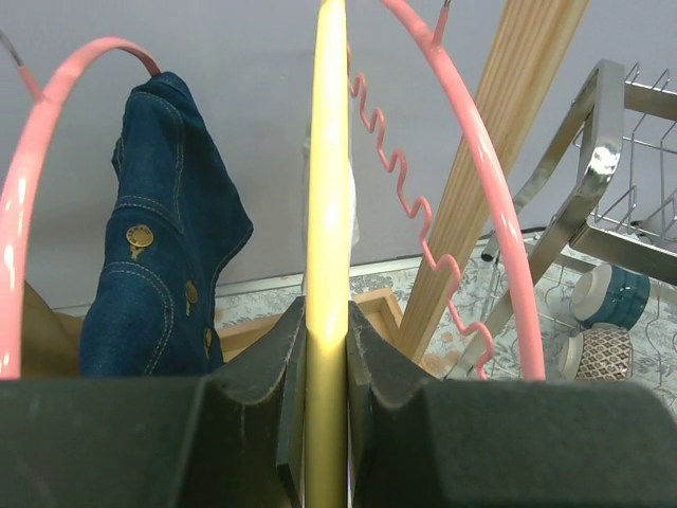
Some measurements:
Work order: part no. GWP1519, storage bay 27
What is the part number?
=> GWP1519
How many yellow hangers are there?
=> One
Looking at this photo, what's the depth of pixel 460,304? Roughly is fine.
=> It's about 28 inches away.
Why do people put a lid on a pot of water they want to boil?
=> The lid keeps heat in, so the water boils sooner.
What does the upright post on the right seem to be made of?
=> Wood
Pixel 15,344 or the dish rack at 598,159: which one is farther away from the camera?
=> It would be the dish rack at 598,159.
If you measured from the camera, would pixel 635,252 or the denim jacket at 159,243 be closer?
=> The nearer one is the denim jacket at 159,243.
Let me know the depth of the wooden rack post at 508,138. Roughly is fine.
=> The depth is 11 inches.
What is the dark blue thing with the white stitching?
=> A denim garment
